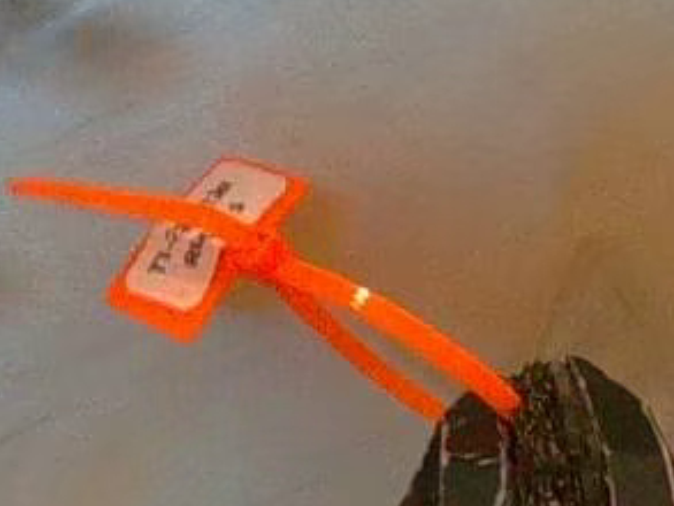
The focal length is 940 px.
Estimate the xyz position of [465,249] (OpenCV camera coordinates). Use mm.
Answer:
(17, 0, 120)

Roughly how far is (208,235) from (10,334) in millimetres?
38

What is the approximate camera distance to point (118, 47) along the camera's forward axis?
114 millimetres

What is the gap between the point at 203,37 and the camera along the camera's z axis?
0.113m

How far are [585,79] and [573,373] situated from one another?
37 millimetres

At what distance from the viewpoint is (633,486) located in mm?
78

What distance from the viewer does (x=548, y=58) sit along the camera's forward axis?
0.111 meters

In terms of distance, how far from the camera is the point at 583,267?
0.120m

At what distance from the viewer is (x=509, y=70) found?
11.1cm

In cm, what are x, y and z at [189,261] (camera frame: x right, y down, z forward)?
(-1.6, 0.1, 10.8)

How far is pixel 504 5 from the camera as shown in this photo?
0.109 meters

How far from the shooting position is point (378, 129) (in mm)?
116

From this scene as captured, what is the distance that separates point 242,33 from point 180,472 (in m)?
0.062

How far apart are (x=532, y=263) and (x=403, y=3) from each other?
0.037 m

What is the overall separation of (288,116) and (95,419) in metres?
0.052

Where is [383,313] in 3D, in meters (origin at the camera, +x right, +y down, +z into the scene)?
(0.005, 0.007, 0.103)

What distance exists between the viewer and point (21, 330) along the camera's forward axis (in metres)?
0.129
